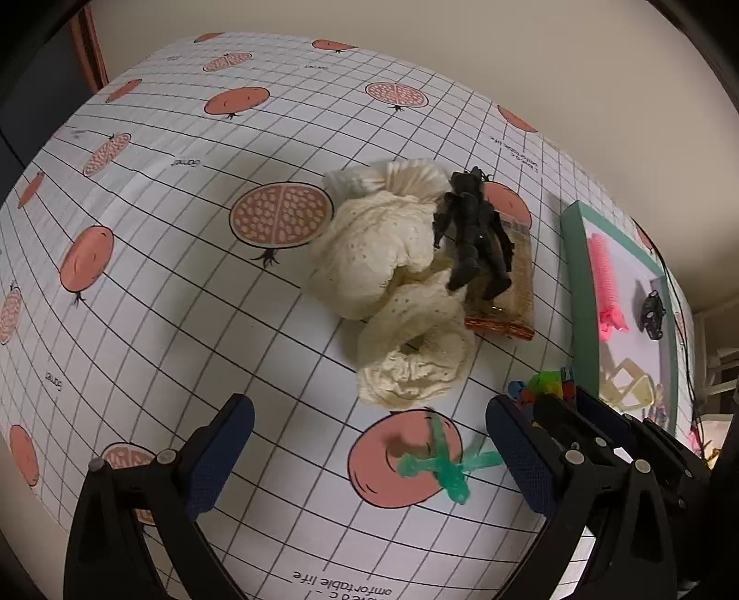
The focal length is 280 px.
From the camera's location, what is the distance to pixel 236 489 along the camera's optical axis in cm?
12.9

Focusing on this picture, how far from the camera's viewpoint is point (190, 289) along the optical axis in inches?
6.14

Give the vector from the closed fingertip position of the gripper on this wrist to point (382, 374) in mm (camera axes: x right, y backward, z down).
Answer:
(8, -15, -6)

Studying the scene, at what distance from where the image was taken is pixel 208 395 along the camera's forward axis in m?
0.142

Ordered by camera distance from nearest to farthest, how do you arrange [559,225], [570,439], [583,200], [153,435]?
[570,439] < [153,435] < [559,225] < [583,200]

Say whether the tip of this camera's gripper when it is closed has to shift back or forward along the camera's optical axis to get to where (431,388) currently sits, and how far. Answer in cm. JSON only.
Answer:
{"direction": "forward", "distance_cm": 2.2}

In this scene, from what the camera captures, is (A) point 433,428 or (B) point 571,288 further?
(B) point 571,288

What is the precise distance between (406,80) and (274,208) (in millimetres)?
267

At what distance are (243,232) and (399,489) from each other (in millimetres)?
192

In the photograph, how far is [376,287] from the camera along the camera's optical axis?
0.432 ft

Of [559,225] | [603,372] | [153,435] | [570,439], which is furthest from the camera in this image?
[559,225]

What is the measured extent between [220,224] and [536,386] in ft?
0.759

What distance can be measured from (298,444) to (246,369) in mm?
52

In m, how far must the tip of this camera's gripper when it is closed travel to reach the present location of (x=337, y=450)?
0.046

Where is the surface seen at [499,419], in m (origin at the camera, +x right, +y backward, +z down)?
(0.050, -0.095, 0.039)

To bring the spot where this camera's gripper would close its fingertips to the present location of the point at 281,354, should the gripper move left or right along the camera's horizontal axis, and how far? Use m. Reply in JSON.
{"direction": "left", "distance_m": 0.049}

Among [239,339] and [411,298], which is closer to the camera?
[411,298]

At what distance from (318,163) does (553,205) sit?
0.799ft

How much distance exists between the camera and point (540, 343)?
190 mm

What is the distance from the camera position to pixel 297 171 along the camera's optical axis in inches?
7.62

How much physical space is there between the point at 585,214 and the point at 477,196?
0.165 metres

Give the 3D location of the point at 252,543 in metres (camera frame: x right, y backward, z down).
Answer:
(-0.069, -0.120, 0.135)

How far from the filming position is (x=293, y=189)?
188 millimetres

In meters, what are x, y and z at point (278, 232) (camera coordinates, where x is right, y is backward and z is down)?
(-0.060, -0.177, -0.057)

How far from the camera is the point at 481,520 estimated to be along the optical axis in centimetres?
14.6

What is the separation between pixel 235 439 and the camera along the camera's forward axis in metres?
0.086
